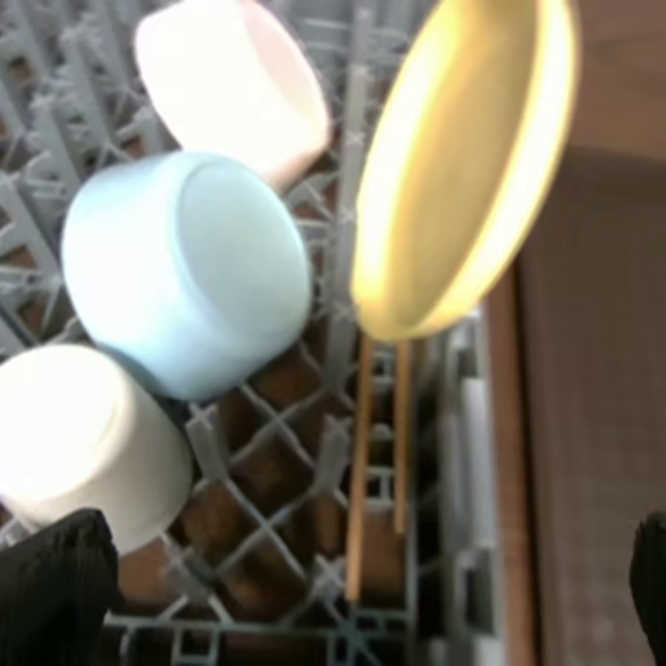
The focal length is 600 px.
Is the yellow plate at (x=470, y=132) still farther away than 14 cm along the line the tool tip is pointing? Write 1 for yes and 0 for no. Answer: 1
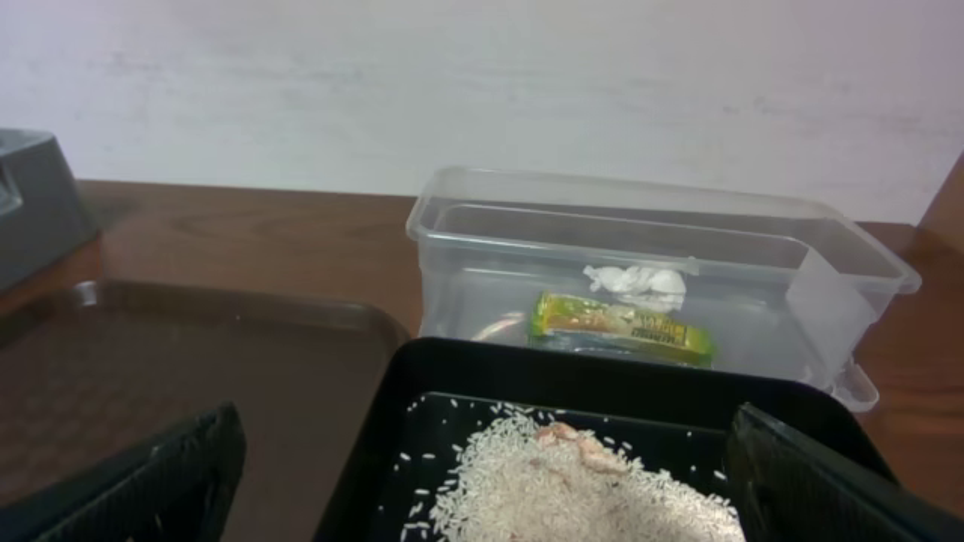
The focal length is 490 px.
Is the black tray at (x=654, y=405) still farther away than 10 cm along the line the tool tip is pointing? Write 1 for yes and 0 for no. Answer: 1
